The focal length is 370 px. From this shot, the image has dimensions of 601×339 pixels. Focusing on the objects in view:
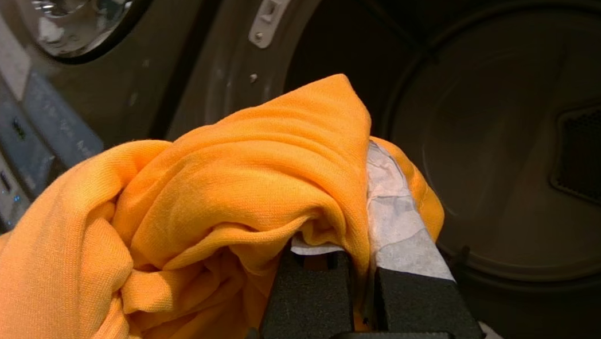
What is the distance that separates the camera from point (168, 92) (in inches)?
21.59

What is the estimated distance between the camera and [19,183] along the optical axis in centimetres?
77.4

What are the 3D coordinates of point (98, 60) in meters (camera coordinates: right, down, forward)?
(-0.322, -0.175, 0.612)

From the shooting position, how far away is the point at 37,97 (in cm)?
72.9

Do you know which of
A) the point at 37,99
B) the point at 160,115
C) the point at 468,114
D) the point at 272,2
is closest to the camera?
the point at 272,2

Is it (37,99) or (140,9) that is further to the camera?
(37,99)

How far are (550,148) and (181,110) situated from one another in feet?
2.215

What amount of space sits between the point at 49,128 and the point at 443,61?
0.860 metres

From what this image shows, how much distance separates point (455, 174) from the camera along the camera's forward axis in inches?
35.35

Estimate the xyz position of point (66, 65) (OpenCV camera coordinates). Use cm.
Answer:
(-40.9, -18.3, 67.2)

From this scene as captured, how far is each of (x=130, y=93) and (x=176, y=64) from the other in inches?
3.54

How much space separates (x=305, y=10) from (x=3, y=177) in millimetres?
791

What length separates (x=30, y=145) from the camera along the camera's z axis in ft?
2.449

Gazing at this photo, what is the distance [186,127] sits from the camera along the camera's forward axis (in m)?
0.466

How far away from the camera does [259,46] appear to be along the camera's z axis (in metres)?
0.431

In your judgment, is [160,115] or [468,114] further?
[468,114]

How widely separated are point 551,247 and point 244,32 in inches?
27.09

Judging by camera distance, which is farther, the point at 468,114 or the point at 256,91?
the point at 468,114

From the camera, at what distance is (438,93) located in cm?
93.2

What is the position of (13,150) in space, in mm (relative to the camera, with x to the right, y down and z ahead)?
(-588, -39, 791)

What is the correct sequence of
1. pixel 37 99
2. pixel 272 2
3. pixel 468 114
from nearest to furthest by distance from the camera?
pixel 272 2 → pixel 37 99 → pixel 468 114

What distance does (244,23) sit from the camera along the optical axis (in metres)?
0.442

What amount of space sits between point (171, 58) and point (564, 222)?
0.732m
